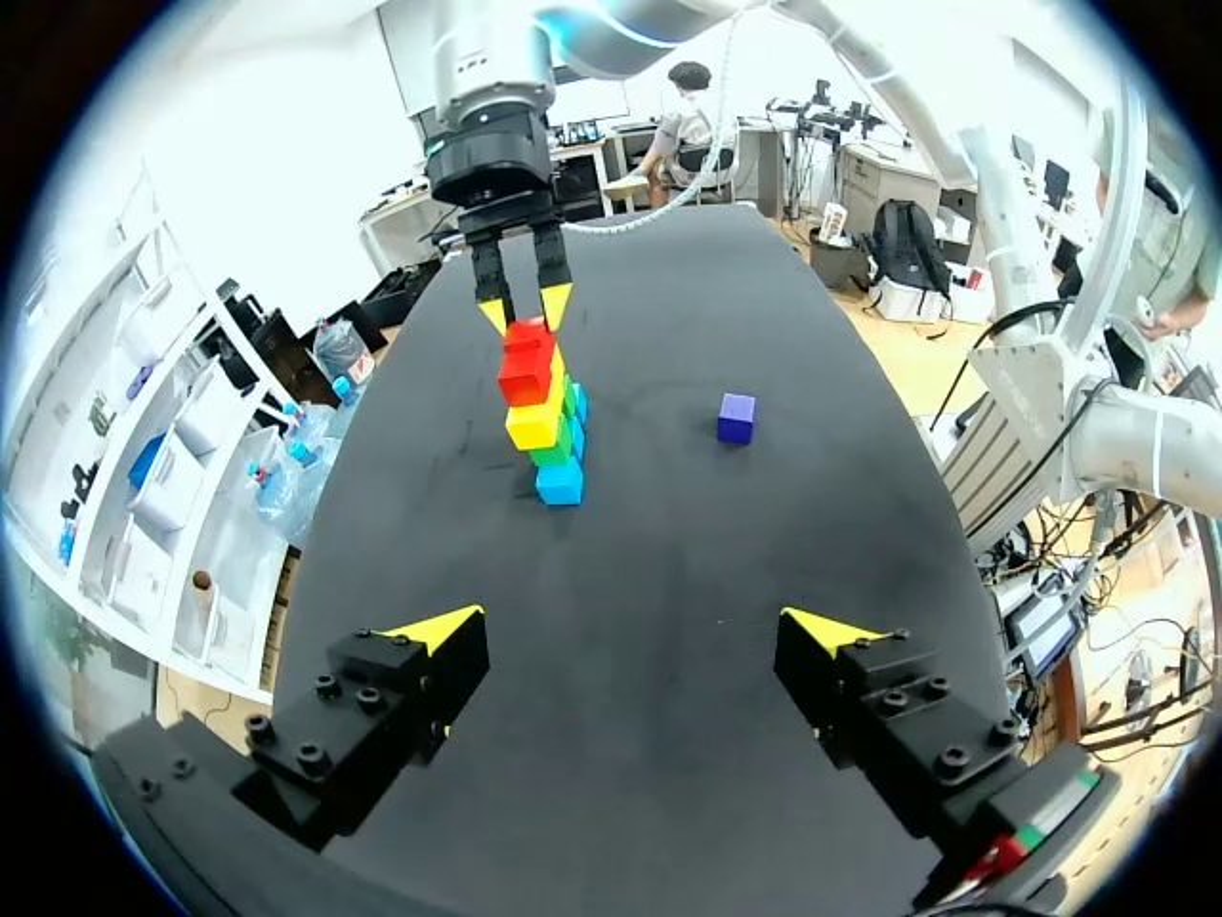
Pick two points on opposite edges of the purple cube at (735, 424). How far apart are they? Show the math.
Real size ~ 4.2 cm
Edge pixels: (734, 441), (738, 394)
Size in pixels = sqrt((738 - 734)**2 + (441 - 394)**2) = 47 px
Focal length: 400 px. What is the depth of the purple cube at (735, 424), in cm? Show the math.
Depth = focal length * real size / size in pixels = 400 * 4.2 / 47 = 35.7 cm
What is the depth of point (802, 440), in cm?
34.3
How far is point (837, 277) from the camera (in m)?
1.70
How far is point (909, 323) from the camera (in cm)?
153.7
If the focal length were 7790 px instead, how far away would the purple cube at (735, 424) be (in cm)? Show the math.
Depth = focal length * real size / size in pixels = 7790 * 4.2 / 47 = 696.1 cm
